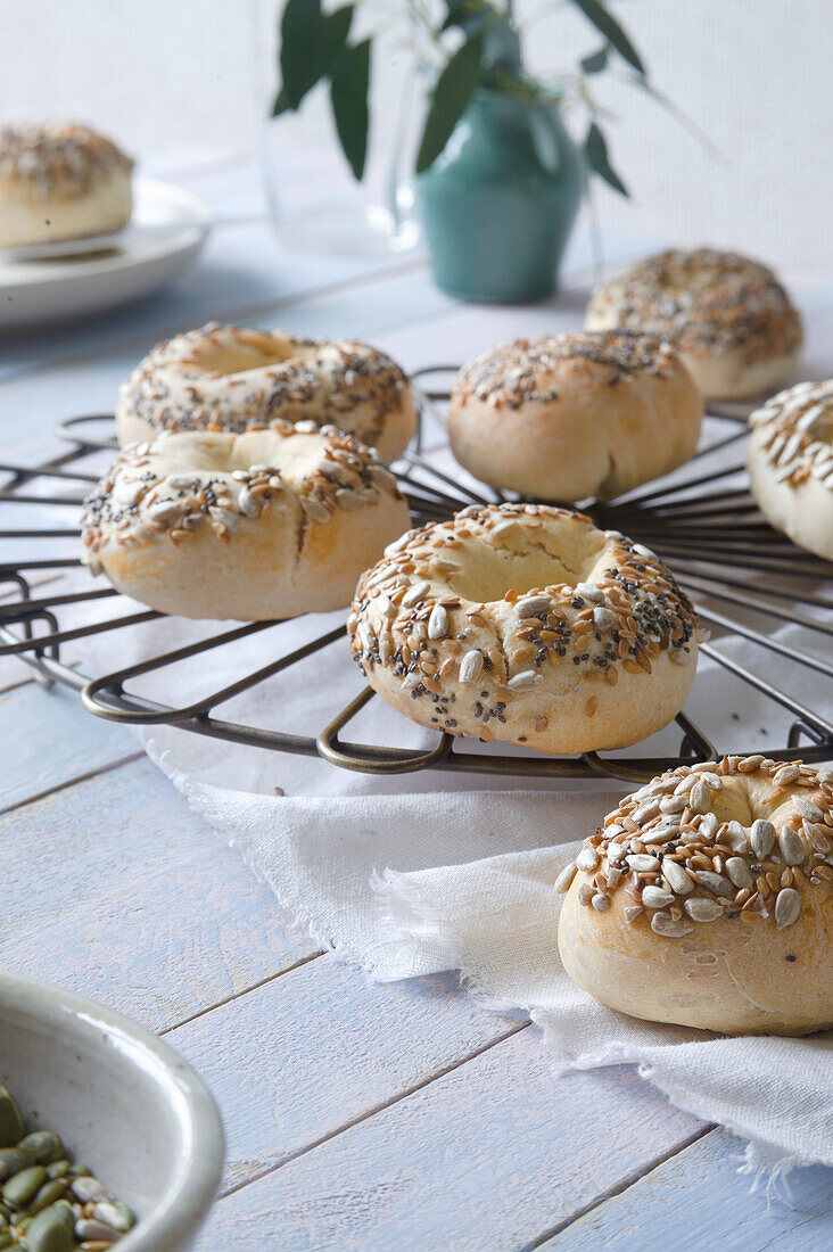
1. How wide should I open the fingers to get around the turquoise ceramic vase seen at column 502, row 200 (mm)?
83 mm
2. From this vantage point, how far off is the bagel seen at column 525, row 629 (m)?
0.597 m
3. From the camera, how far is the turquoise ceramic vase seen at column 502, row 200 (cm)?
102.6 cm
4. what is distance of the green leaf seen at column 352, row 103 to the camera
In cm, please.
96.4 cm
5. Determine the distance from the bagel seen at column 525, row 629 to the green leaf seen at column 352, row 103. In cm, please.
45.0 cm
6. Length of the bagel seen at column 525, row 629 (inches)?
4.1 in
